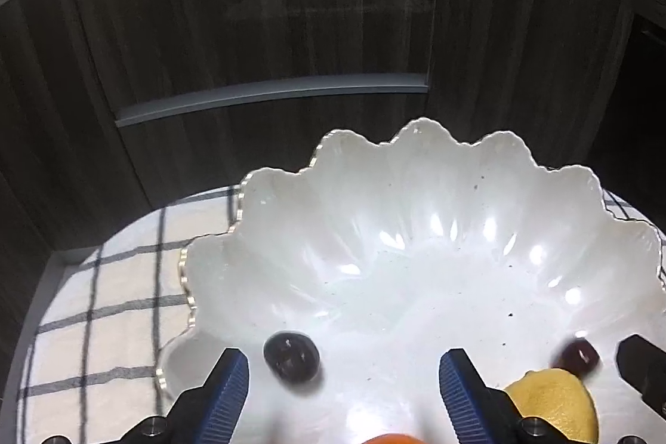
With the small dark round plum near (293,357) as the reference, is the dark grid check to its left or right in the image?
left

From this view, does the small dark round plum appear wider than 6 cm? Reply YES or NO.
NO.

